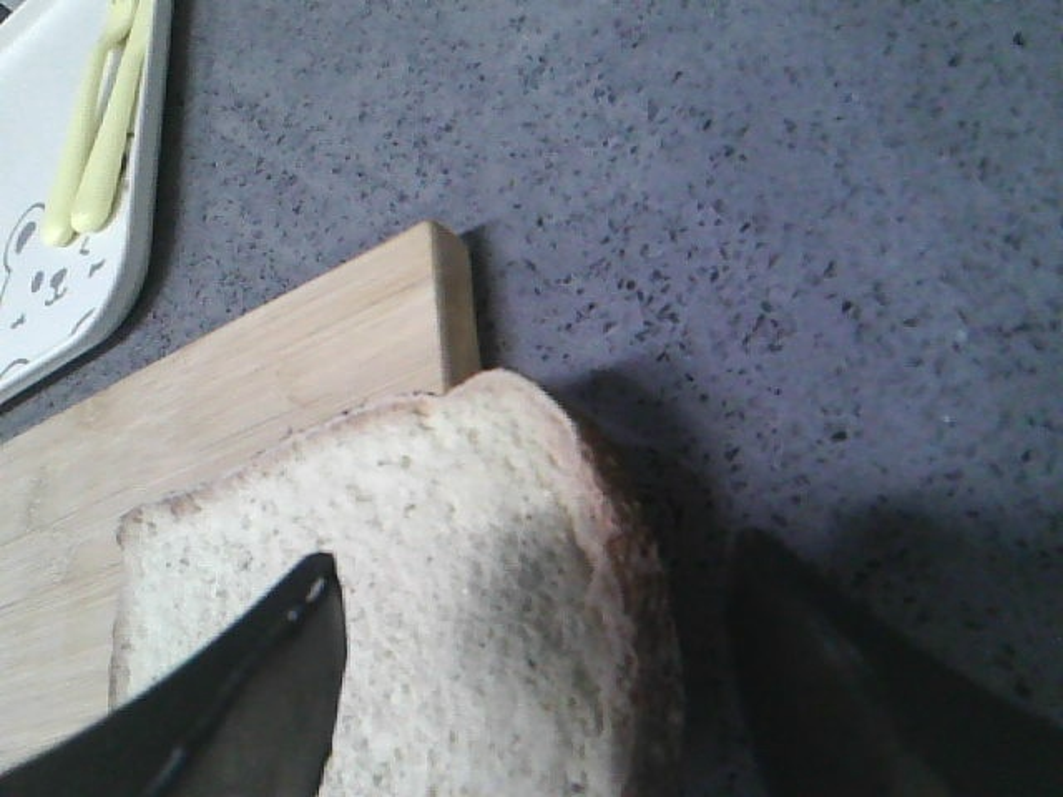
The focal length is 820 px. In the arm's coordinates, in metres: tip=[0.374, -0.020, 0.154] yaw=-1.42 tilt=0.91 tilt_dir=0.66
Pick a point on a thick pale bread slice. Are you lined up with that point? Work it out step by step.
Thick pale bread slice: pixel (515, 660)
Where the gripper would land if lowered vertically: (623, 618)
Offset right in the image ≈ -0.020 m
Offset up in the image ≈ -0.005 m
Image right, in the arm's axes = (cos(yaw), sin(yaw)) = (cos(-1.42), sin(-1.42)) = (0.150, -0.989)
Image up, in the arm's axes = (-sin(yaw), cos(yaw)) = (0.989, 0.150)
Move = offset right × image right + offset up × image up = -0.020 × (0.150, -0.989) + (-0.005) × (0.989, 0.150) = (-0.008, 0.019) m
New position = tip + move = (0.374, -0.020) + (-0.008, 0.019) = (0.366, -0.001) m
Distance to move = √((-0.008)² + 0.019²) = 0.021 m
Lined up (within 0.02 m)? 0.021 ≥ 0.02, so no
